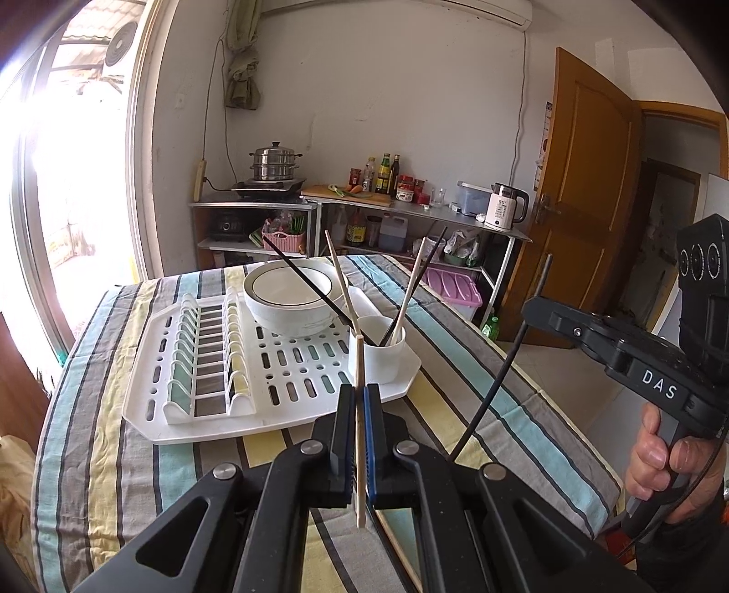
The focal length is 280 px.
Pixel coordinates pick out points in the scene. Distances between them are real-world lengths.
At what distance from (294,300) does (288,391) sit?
15.0 centimetres

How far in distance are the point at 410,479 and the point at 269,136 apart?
1.945m

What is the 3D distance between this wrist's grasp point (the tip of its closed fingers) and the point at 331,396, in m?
0.206

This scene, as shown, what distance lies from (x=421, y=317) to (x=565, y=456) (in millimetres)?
351

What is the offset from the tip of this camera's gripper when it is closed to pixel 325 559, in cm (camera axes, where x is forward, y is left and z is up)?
(4.3, 3.1, -17.2)

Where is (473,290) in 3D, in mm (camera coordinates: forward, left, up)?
(1546, -658, 170)

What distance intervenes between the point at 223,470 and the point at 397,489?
0.164ft

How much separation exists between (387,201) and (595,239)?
1366mm

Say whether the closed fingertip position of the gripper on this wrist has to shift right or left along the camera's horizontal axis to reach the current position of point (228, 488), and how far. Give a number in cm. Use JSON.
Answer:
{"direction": "left", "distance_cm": 3.5}

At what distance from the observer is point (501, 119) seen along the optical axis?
4.143ft

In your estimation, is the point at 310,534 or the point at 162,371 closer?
the point at 310,534

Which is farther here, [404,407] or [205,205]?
[205,205]

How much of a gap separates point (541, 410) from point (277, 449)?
14.46 inches

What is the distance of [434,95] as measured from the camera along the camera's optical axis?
125.3 centimetres

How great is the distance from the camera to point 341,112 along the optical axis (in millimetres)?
1376

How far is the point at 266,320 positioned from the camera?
1.178ft

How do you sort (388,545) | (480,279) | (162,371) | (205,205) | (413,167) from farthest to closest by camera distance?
(480,279) > (413,167) > (205,205) > (162,371) > (388,545)

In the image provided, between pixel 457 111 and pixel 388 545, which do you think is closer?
pixel 388 545

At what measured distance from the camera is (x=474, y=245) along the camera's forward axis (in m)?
1.602

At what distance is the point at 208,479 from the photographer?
0.060 m

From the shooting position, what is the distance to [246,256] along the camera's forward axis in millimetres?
1633

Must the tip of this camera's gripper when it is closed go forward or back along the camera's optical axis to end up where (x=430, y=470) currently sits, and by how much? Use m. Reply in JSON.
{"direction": "back", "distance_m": 0.062}

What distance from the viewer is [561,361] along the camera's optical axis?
1.605 metres

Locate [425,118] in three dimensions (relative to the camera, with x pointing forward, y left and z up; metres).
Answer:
(1.347, -0.391, 1.213)

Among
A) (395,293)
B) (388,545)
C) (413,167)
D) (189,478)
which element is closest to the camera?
(388,545)

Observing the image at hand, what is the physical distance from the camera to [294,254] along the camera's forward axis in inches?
55.67

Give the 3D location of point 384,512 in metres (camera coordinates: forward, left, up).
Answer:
(0.220, -0.022, -0.182)
